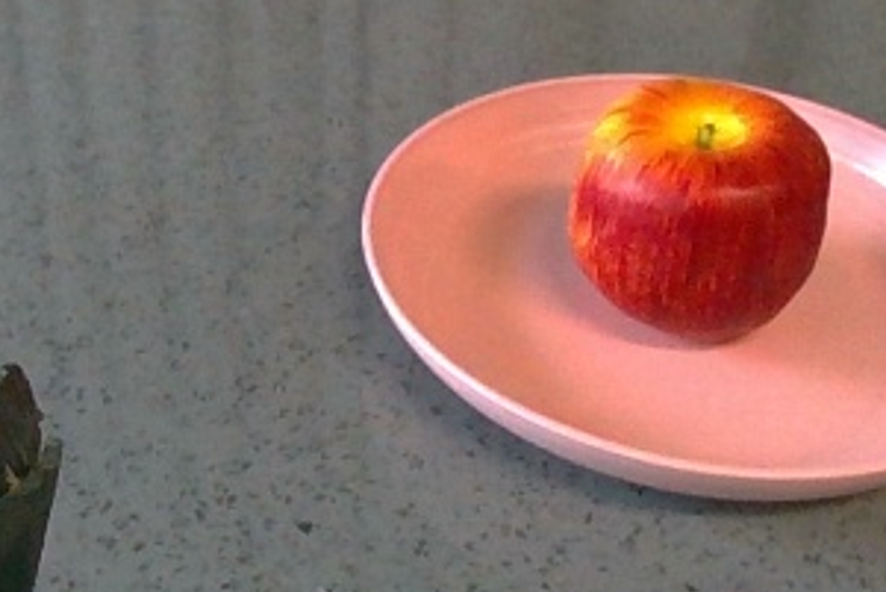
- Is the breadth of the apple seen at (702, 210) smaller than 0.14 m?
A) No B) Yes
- B)
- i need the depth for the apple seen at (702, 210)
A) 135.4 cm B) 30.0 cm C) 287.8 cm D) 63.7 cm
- B)
